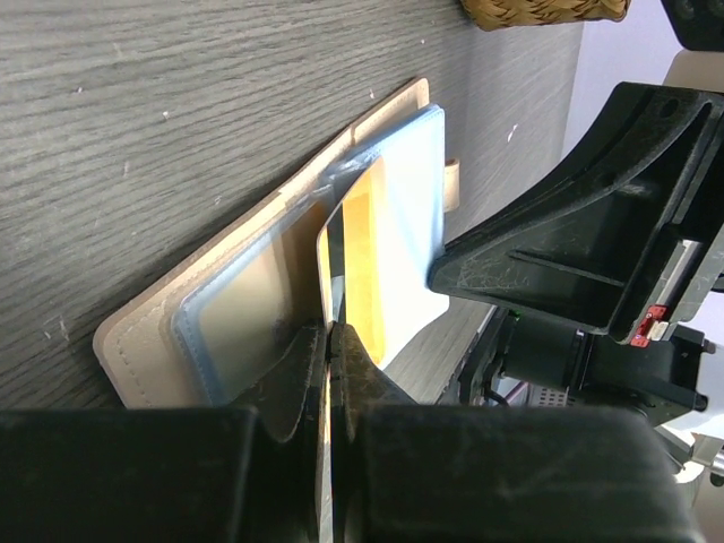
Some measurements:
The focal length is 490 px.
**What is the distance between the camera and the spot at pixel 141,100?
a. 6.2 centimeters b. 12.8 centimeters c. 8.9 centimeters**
c.

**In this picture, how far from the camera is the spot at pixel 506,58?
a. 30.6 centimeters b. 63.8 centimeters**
a.

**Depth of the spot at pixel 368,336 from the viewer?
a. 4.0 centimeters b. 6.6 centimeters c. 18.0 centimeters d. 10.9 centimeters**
c.

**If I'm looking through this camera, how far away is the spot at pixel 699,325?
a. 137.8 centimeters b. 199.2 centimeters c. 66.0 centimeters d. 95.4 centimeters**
c.

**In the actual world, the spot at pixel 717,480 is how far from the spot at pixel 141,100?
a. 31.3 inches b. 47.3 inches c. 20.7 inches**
b.

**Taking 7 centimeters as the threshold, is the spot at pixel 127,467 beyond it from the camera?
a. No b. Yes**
a.

